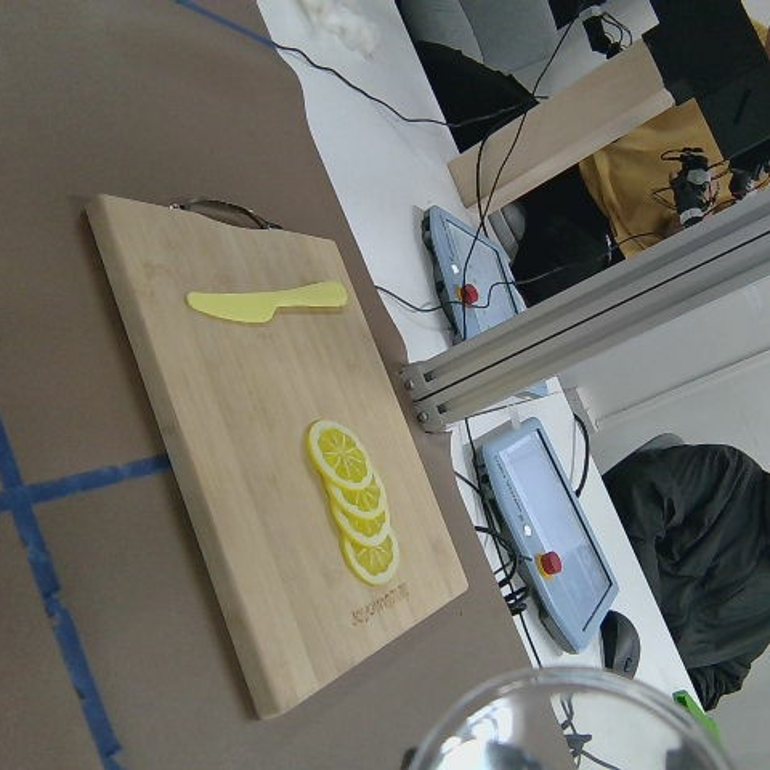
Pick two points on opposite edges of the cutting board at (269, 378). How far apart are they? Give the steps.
True size: about 32.4 cm
Endpoints: (215, 221), (365, 658)
Size in pixels = sqrt((365 - 215)^2 + (658 - 221)^2) = 462 px
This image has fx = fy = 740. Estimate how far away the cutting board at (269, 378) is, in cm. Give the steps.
Distance = focal length * true size / size in pixels = 740 * 32.4 / 462 = 51.9 cm
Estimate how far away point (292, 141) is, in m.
0.711
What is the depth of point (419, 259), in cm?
109.2
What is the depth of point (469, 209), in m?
1.344
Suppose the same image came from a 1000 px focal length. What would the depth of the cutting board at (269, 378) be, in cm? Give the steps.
Distance = focal length * true size / size in pixels = 1000 * 32.4 / 462 = 70.1 cm
